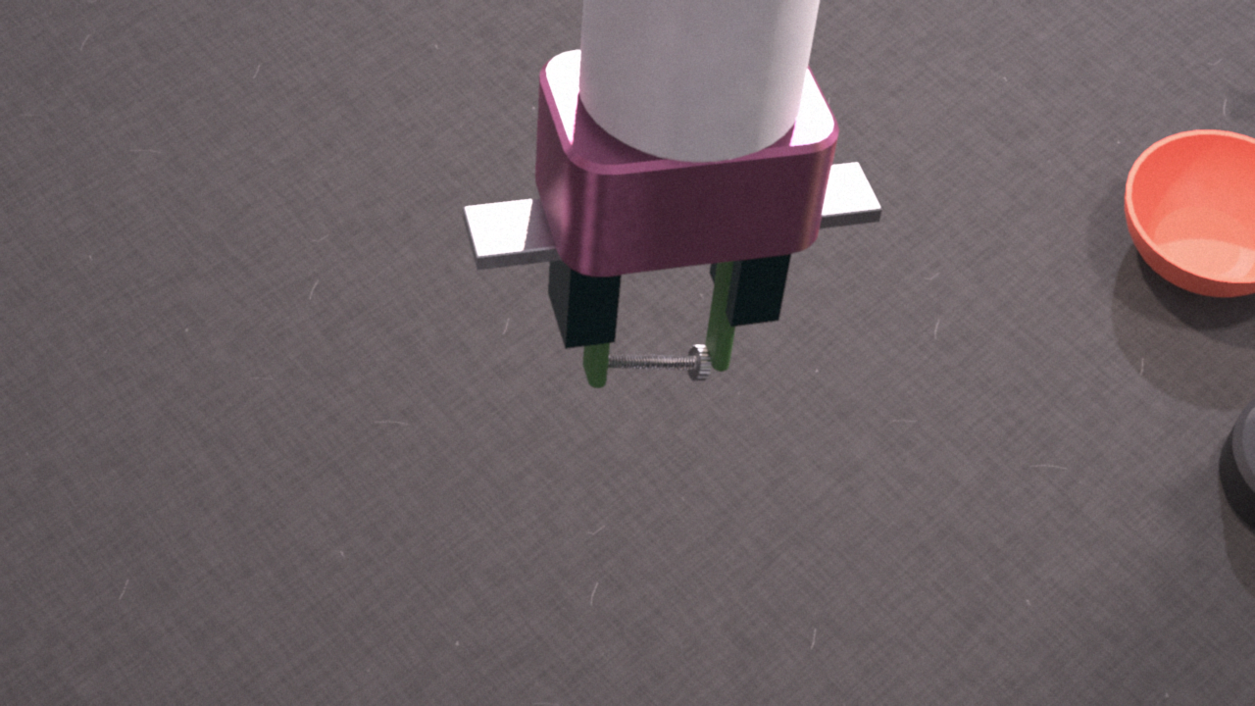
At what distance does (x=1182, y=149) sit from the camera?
105.0cm

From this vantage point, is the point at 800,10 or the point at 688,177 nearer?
the point at 800,10

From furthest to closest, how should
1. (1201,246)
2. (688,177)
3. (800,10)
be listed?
(1201,246), (688,177), (800,10)

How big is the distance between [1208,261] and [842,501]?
271mm

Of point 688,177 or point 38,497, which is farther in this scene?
point 38,497

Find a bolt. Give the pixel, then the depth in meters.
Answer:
[691, 363], 0.595 meters

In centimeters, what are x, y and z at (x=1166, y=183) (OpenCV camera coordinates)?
(31.8, -10.0, 105.9)

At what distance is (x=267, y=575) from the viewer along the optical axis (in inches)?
37.11

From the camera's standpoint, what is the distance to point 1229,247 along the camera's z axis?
1.049 meters

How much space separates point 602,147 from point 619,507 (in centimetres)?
49.0

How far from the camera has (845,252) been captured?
1054 millimetres

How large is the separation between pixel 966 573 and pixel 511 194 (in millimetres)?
353

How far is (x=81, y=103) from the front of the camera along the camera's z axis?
112.0cm

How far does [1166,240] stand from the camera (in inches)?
41.43

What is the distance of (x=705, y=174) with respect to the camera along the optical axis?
0.497m

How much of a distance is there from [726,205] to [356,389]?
0.532 m

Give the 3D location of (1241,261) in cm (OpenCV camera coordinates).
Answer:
(35.7, -5.3, 104.4)

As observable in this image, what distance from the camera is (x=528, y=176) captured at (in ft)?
3.564
